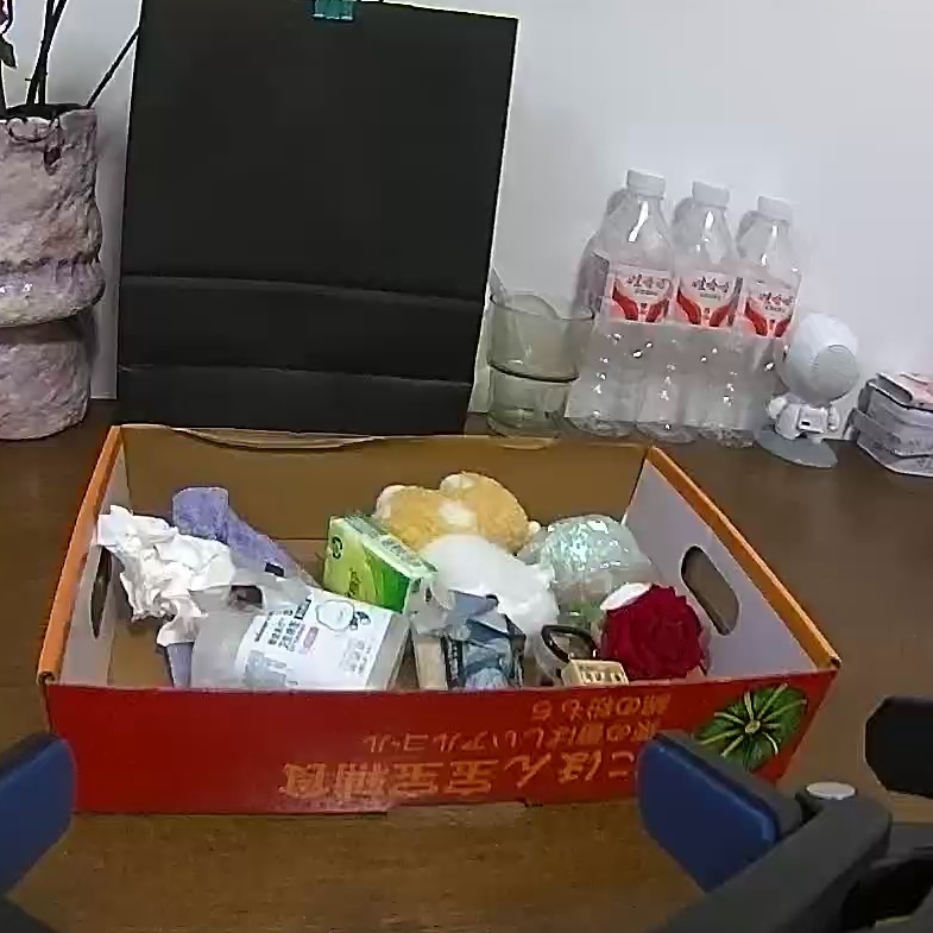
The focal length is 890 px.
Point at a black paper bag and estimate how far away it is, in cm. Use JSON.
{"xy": [316, 214], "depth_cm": 57.8}
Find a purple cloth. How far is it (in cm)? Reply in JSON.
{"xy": [233, 529], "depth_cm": 48.6}
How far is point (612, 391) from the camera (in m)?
0.725
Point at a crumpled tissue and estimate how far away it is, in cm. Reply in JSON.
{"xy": [162, 565], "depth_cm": 41.3}
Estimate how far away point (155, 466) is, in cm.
50.8
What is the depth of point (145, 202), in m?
0.558
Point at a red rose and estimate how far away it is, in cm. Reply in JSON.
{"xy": [651, 632], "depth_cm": 42.8}
